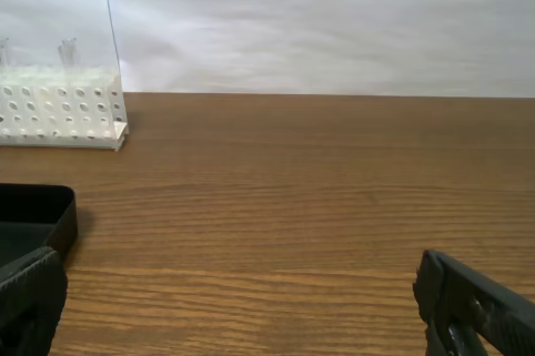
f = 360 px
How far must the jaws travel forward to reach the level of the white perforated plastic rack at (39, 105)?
32.1 cm.
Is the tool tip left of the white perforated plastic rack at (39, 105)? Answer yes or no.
No.
